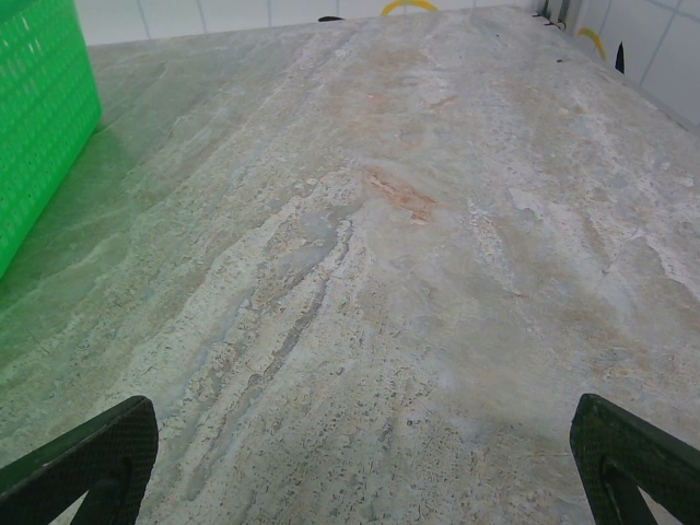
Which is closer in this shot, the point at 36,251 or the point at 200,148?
the point at 36,251

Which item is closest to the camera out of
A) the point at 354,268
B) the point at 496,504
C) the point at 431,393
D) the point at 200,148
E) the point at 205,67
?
the point at 496,504

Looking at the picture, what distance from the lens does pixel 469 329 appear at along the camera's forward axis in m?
0.161

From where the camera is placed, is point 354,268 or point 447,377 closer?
point 447,377

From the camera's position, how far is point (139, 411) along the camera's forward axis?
3.50 inches

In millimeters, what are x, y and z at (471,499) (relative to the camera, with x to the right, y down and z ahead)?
(34, 67, 121)

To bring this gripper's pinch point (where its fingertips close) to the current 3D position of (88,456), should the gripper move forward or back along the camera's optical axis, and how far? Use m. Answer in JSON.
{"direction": "back", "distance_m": 0.022}

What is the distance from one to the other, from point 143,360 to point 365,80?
10.04 inches

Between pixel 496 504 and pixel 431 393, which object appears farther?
pixel 431 393

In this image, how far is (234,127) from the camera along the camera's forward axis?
0.924 feet

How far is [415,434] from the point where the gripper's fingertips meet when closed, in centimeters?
4.8

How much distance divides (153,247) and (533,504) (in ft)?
0.605

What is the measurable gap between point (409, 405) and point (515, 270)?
3.05 inches

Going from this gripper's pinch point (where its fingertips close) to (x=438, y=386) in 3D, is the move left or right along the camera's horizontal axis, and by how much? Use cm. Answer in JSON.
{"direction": "right", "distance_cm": 2.7}

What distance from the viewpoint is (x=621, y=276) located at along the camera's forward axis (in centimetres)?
17.6

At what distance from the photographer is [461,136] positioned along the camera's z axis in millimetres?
259

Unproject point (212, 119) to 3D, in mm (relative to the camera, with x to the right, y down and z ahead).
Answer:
(-97, -98, 291)

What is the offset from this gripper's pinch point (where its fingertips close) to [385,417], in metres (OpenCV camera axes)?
(0.008, 0.016, 0.045)

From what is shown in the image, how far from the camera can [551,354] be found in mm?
152

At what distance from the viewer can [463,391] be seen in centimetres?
14.4

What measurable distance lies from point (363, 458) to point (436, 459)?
0.022 metres

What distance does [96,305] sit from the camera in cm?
17.9

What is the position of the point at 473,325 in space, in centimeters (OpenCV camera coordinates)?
(4.5, 2.4, 16.3)

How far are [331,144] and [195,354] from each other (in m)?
0.153

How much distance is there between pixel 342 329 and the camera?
165mm

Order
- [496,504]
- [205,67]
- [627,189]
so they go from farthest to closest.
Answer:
1. [205,67]
2. [627,189]
3. [496,504]
